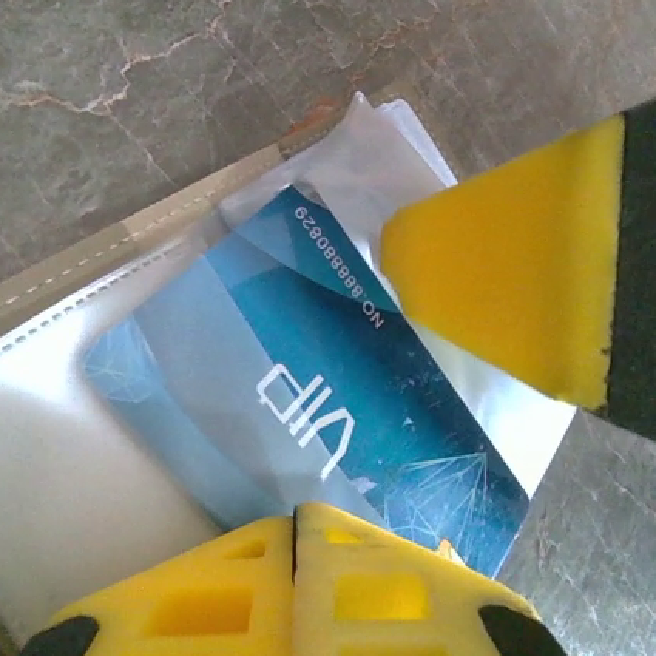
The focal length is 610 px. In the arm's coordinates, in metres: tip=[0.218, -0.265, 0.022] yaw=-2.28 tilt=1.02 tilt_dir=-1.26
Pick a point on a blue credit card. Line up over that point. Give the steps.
Blue credit card: at (275, 377)
Spot straight below the gripper: (253, 542)
Offset right in the picture ≈ -0.005 m (as if seen from straight overhead; perspective puts the point's pixel right of the landing spot)
Offset up in the picture ≈ 0.025 m
Picture right, in the arm's axes = (cos(yaw), sin(yaw)) = (cos(-2.28), sin(-2.28)) = (-0.651, -0.759)
Picture up, in the arm's axes = (-sin(yaw), cos(yaw)) = (0.759, -0.651)
Move = offset right × picture right + offset up × picture up = -0.005 × (-0.651, -0.759) + 0.025 × (0.759, -0.651) = (0.022, -0.012) m
New position = tip + move = (0.218, -0.265) + (0.022, -0.012) = (0.240, -0.277) m
Length of the move = √(0.022² + (-0.012)²) = 0.025 m
Lined up to begin with (within 0.02 m)? 0.025 ≥ 0.02, so no
